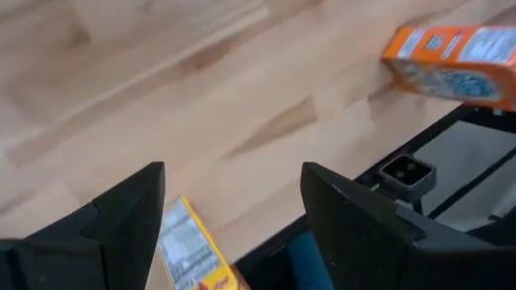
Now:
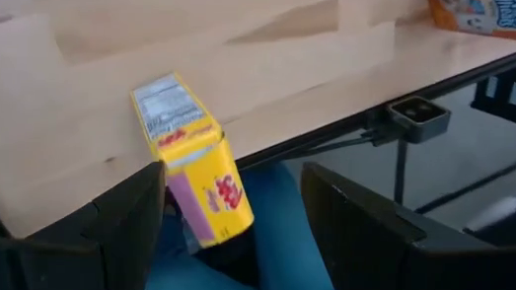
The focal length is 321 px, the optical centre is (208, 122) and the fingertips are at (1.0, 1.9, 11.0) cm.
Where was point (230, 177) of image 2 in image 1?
out of view
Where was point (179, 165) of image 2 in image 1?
out of view
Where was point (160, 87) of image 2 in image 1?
[173, 219]
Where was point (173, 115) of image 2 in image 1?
[192, 263]
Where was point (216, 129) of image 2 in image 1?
[233, 284]
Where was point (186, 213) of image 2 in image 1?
out of view
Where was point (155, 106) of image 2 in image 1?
[174, 247]
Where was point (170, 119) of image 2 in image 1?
[190, 268]
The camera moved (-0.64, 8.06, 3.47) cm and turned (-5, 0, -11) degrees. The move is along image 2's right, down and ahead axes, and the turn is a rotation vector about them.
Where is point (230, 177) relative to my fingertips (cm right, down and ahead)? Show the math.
Match in image 1: out of view, so can't triangulate
Depth by eye: about 18.2 cm
Right of the camera = (x - centre x) * depth / focal length = (230 - 208) * 18.2 / 321 = 1.2 cm
Down from the camera = (y - centre y) * depth / focal length = (177 - 122) * 18.2 / 321 = 3.1 cm
From the fingertips = (right, down, depth) - fingertips = (1.2, 3.1, 18.2) - (1.0, 1.9, 11.0) = (0.2, 1.2, 7.2) cm
Is that point where the fingertips would close? no
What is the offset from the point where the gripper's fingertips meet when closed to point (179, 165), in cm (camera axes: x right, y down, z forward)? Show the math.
Match in image 1: out of view, so can't triangulate
Depth by eye: about 16.9 cm
Right of the camera = (x - centre x) * depth / focal length = (179 - 208) * 16.9 / 321 = -1.5 cm
Down from the camera = (y - centre y) * depth / focal length = (165 - 122) * 16.9 / 321 = 2.3 cm
From the fingertips = (right, down, depth) - fingertips = (-1.5, 2.3, 16.9) - (1.0, 1.9, 11.0) = (-2.5, 0.4, 5.9) cm
Is that point where the fingertips would close? no
